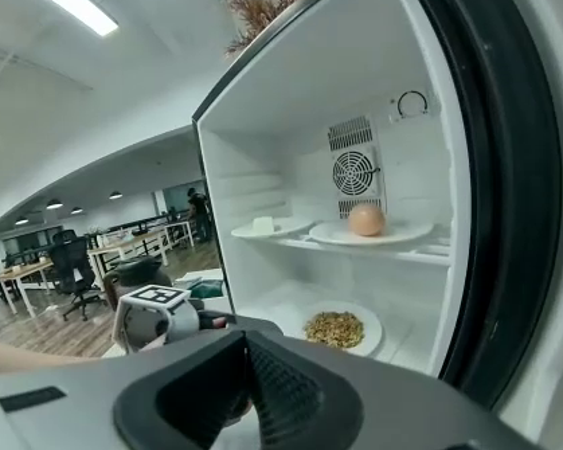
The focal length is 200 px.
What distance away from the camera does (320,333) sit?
12.15 inches

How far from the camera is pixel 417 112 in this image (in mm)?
268

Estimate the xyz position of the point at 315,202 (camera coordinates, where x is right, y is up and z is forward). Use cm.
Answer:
(7.6, 5.2, 46.0)

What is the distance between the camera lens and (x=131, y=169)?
3.861 meters

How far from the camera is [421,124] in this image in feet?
0.885

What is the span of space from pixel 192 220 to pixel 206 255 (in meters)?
1.327

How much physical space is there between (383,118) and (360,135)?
0.050 meters

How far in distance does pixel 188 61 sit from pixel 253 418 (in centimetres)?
342.2

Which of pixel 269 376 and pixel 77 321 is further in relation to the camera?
pixel 77 321

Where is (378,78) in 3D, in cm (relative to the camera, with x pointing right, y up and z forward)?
(14.5, 20.9, 25.1)

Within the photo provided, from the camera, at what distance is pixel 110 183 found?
12.345 feet

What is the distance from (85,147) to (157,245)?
2.451 meters

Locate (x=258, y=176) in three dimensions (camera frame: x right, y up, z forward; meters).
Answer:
(-0.050, 0.109, 0.449)

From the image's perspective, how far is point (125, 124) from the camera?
225.1 cm

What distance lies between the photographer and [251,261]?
438mm

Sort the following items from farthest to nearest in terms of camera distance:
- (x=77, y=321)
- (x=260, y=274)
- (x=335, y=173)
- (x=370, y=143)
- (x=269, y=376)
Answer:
(x=77, y=321) > (x=260, y=274) > (x=335, y=173) > (x=370, y=143) > (x=269, y=376)

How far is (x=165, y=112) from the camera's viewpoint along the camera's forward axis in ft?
7.496

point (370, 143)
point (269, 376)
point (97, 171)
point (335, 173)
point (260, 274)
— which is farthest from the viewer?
point (97, 171)

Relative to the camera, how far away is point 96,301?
2.080 metres

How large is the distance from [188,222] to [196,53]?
3.427 meters

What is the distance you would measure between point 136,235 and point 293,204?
148.20 inches

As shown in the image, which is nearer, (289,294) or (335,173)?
(335,173)

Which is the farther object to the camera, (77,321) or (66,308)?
(66,308)
